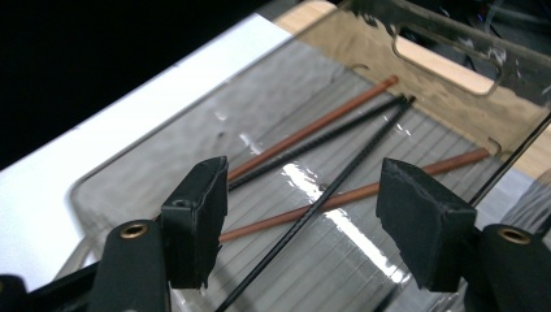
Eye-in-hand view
the surface at (450, 264) distance to camera:
7.0 centimeters
the chopsticks at (333, 134) camera distance:
24.4 centimeters
the surface at (96, 176) distance to camera:
16.8 centimeters
camera range to the surface at (533, 35):
112.2 centimeters
the surface at (274, 59) to the chopsticks at (333, 134) dist:
8.2 centimeters
the surface at (274, 59) z-depth:
20.7 centimeters
the surface at (422, 82)/the surface at (134, 172) closer to camera:
the surface at (134, 172)
